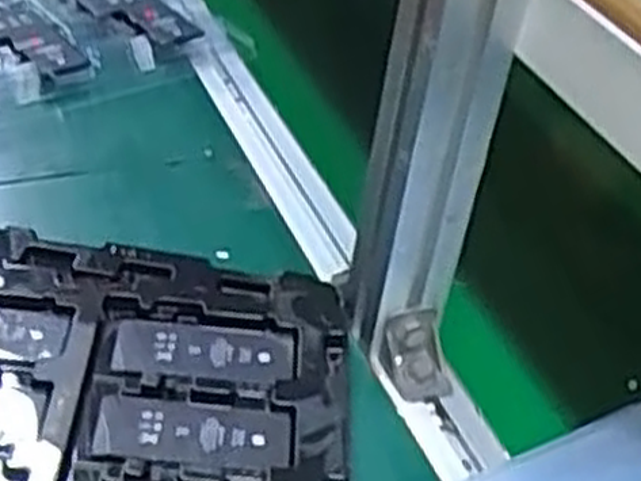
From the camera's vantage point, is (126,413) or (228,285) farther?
(228,285)

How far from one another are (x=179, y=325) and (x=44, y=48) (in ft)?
1.050

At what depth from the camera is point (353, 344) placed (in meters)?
0.565

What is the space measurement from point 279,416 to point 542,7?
8.50 inches

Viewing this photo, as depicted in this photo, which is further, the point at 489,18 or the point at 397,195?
the point at 397,195

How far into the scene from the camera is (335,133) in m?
1.575

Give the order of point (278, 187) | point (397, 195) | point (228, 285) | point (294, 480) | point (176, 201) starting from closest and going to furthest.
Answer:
point (294, 480) → point (397, 195) → point (228, 285) → point (176, 201) → point (278, 187)

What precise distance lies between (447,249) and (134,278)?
6.82 inches

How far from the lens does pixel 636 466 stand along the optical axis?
47.1 centimetres

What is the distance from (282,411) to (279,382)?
2.0cm

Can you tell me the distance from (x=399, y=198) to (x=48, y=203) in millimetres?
253

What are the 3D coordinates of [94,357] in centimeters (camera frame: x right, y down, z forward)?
(-11.5, 5.9, 52.0)

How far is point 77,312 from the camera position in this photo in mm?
539

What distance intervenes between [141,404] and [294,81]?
0.988 metres

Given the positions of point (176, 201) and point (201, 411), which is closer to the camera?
point (201, 411)

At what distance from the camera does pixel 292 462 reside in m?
0.475

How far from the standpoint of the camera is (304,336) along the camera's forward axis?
0.554 metres

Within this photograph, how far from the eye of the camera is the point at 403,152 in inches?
19.85

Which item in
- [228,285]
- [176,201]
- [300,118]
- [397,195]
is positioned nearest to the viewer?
[397,195]

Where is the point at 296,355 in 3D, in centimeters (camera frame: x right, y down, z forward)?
(-1.3, 6.0, 54.1)

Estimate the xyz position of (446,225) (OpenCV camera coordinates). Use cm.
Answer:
(6.1, -0.7, 53.3)

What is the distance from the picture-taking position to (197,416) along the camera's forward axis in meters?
0.497

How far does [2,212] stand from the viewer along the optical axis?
639 mm
